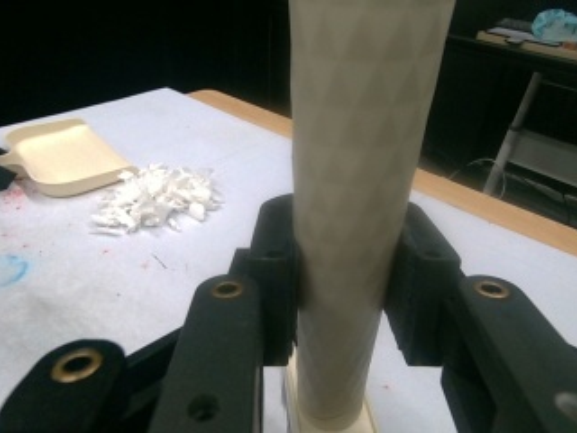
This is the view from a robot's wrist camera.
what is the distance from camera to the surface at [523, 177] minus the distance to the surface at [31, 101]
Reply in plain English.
My estimate is 70.6 centimetres.
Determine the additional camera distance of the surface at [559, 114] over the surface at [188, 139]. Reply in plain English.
Roughly 84.4 centimetres farther from the camera.
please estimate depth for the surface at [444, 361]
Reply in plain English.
That's 7.7 centimetres.
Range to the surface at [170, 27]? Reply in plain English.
126.5 centimetres, roughly.
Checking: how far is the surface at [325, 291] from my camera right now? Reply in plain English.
Approximately 8.8 centimetres.
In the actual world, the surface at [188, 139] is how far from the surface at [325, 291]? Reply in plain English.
I'd say 51.4 centimetres.
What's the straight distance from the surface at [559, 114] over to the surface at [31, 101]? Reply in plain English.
Straight line: 169.3 centimetres.
